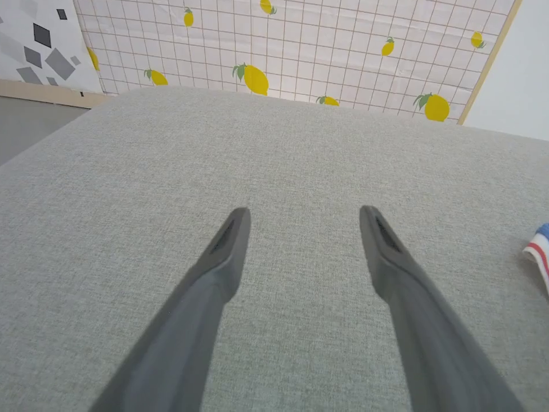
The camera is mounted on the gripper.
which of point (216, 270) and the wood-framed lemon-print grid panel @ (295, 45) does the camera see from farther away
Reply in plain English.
The wood-framed lemon-print grid panel @ (295, 45) is further away.

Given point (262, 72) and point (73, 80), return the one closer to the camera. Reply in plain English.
That would be point (262, 72).

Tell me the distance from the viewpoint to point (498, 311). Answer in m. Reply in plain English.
It's roughly 0.170 metres from the lens.

